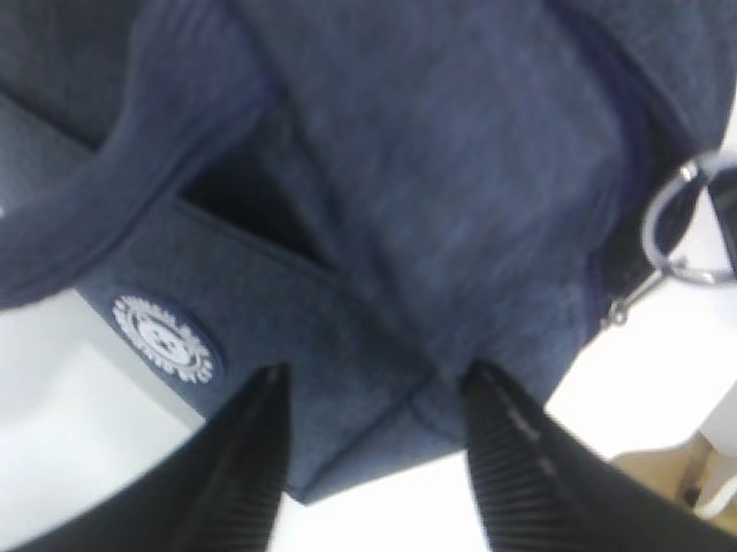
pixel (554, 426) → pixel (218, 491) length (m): 0.05
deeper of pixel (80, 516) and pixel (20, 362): pixel (20, 362)
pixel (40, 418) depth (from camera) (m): 0.21
